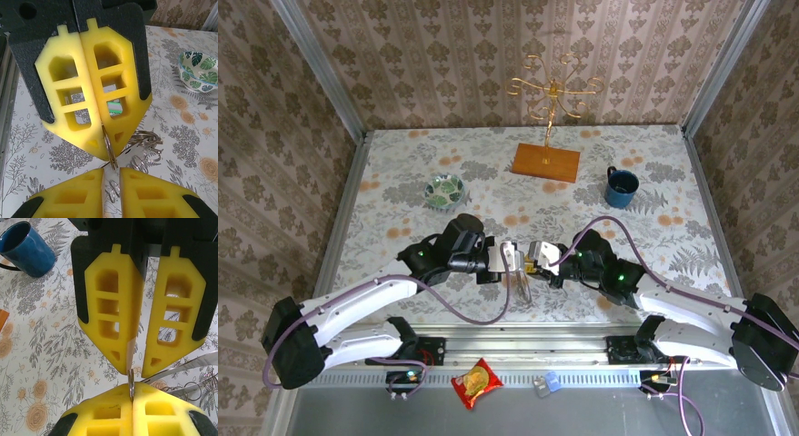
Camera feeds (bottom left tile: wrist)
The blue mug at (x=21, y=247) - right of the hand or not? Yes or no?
No
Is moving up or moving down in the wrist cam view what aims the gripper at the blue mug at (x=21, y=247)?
Up
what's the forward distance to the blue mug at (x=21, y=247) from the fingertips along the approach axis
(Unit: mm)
About 310 mm
